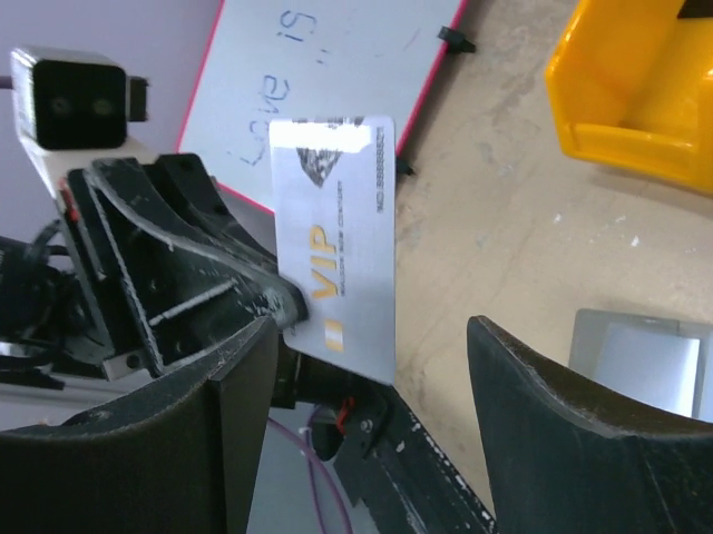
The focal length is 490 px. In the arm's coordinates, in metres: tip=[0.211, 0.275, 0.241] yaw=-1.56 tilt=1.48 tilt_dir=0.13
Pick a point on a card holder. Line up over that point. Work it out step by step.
Card holder: at (697, 356)
Spot straight below the gripper: (388, 328)
Error right in the image ~ 0.004 m
Error up in the image ~ 0.034 m, after correcting for the viewing angle (in raw pixels, the point is below the landing spot)
Image right, in the arm's axes = (cos(yaw), sin(yaw)) = (cos(-1.56), sin(-1.56)) = (0.011, -1.000)
Image up, in the arm's axes = (-sin(yaw), cos(yaw)) = (1.000, 0.011)
Move = error right * image right + error up * image up = 0.004 * (0.011, -1.000) + 0.034 * (1.000, 0.011) = (0.034, -0.004) m
Goal = tip + move = (0.211, 0.275) + (0.034, -0.004) = (0.245, 0.271) m
Length of the move = sqrt(0.034**2 + (-0.004)**2) = 0.034 m
Lined up to begin with (within 0.02 m)? 0.034 >= 0.02, so no
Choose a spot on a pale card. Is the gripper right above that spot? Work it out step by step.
Pale card: at (335, 256)
Spot straight below the gripper: (388, 328)
Error right in the image ~ -0.007 m
Error up in the image ~ 0.026 m
Image right, in the arm's axes = (cos(yaw), sin(yaw)) = (cos(-1.56), sin(-1.56)) = (0.011, -1.000)
Image up, in the arm's axes = (-sin(yaw), cos(yaw)) = (1.000, 0.011)
Move = error right * image right + error up * image up = -0.007 * (0.011, -1.000) + 0.026 * (1.000, 0.011) = (0.026, 0.007) m
Goal = tip + move = (0.211, 0.275) + (0.026, 0.007) = (0.237, 0.282) m
Length of the move = sqrt(0.026**2 + 0.007**2) = 0.027 m
Lined up (within 0.02 m)? 0.027 >= 0.02, so no
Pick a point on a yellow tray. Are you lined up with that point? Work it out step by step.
Yellow tray: at (653, 145)
Spot straight below the gripper: (388, 328)
Error right in the image ~ 0.035 m
Error up in the image ~ 0.150 m
Image right, in the arm's axes = (cos(yaw), sin(yaw)) = (cos(-1.56), sin(-1.56)) = (0.011, -1.000)
Image up, in the arm's axes = (-sin(yaw), cos(yaw)) = (1.000, 0.011)
Move = error right * image right + error up * image up = 0.035 * (0.011, -1.000) + 0.150 * (1.000, 0.011) = (0.150, -0.033) m
Goal = tip + move = (0.211, 0.275) + (0.150, -0.033) = (0.361, 0.242) m
Length of the move = sqrt(0.150**2 + (-0.033)**2) = 0.154 m
Lined up (within 0.02 m)? 0.154 >= 0.02, so no
